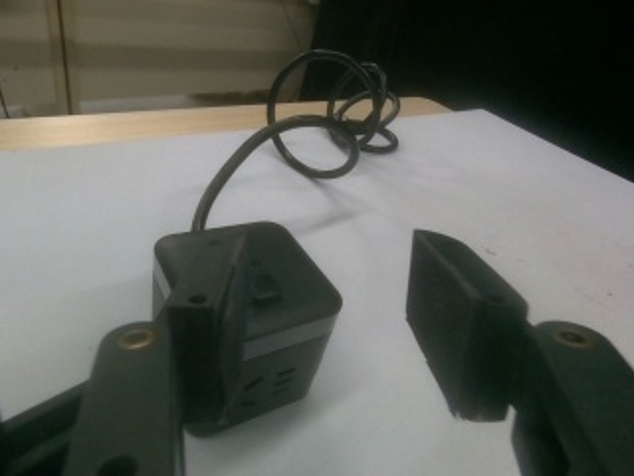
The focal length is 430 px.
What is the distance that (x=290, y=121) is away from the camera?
251 mm

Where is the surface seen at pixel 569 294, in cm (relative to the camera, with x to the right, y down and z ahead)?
(17.6, 4.0, 31.2)

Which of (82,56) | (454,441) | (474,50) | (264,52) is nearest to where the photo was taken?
(454,441)

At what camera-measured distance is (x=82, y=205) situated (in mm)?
258

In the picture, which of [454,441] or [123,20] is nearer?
[454,441]

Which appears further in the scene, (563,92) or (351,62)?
(563,92)

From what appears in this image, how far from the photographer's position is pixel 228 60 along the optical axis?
1.564 m

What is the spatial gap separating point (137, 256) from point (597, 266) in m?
0.344

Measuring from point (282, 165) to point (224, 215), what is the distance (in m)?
0.093

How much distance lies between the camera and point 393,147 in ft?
1.439

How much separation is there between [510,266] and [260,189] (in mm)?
191

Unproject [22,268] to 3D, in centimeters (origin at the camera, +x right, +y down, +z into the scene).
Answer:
(-15.0, 1.6, 20.8)

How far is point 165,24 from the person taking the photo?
1.351 metres

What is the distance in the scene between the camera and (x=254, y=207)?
302 millimetres

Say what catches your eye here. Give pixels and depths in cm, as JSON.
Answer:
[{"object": "cube", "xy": [264, 298], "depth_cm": 15.0}]

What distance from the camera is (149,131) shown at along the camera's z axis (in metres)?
0.390

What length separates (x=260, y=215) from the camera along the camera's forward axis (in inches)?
11.65

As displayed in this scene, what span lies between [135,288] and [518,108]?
925 mm
